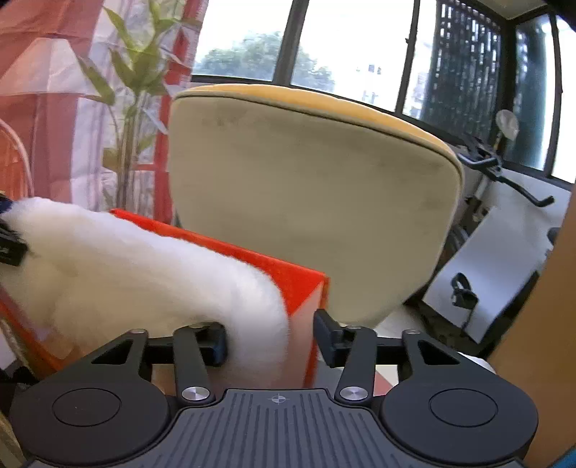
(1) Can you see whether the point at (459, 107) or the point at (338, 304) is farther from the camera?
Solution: The point at (459, 107)
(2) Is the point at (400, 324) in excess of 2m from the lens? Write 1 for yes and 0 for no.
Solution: 0
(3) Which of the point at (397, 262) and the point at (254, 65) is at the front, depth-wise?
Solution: The point at (397, 262)
